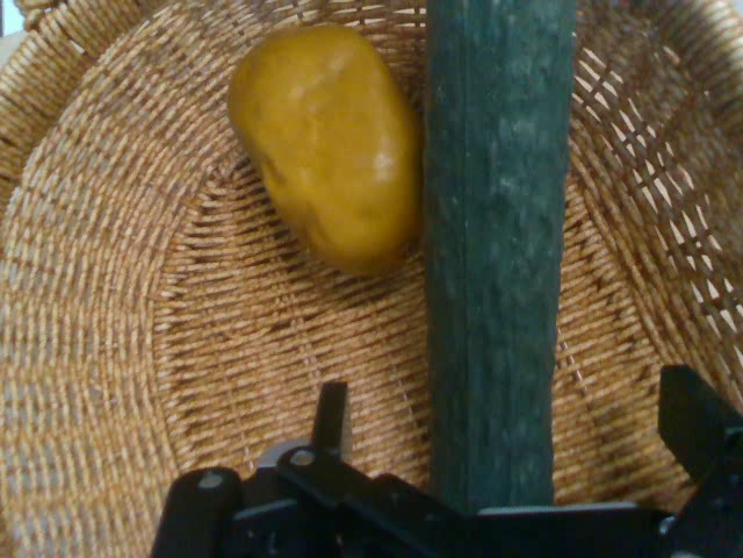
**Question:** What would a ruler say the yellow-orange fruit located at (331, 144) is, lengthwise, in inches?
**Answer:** 3.4 in

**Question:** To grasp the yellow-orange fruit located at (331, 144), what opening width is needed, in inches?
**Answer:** 2.0 in

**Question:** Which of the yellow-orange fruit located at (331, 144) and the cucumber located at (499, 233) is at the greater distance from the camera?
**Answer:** The yellow-orange fruit

